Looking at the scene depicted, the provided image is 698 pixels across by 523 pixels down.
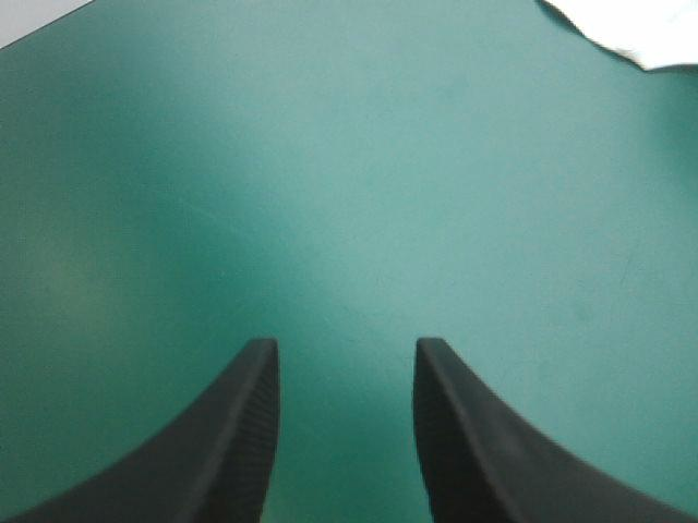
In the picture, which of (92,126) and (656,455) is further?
(92,126)

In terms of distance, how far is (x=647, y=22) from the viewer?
0.44 metres

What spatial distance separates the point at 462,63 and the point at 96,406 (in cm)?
39.1

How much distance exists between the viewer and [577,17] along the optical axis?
0.45 metres

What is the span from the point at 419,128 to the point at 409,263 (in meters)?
0.11

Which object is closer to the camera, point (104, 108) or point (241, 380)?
point (241, 380)

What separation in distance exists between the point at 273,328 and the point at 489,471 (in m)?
0.34

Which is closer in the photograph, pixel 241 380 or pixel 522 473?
pixel 522 473

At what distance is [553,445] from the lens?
78 millimetres

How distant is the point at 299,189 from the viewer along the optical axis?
432 mm

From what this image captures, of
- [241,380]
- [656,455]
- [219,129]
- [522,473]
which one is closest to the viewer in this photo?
[522,473]

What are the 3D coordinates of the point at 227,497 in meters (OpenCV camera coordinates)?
(-0.016, 0.036, 0.075)

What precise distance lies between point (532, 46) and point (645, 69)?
8.8cm

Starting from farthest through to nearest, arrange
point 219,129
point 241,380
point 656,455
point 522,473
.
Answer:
point 219,129 → point 656,455 → point 241,380 → point 522,473

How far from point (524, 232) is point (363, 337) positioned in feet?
0.47

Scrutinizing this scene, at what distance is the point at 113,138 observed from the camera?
46.3 centimetres

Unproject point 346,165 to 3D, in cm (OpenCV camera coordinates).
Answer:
(0.1, -5.6, 43.4)

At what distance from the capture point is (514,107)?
0.43m

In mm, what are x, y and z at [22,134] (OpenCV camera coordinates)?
(-279, -87, 473)

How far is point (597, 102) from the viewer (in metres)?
0.43

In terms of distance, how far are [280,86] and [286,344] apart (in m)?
0.22

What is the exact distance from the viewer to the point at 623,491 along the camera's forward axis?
0.212 ft

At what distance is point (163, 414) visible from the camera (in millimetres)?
391
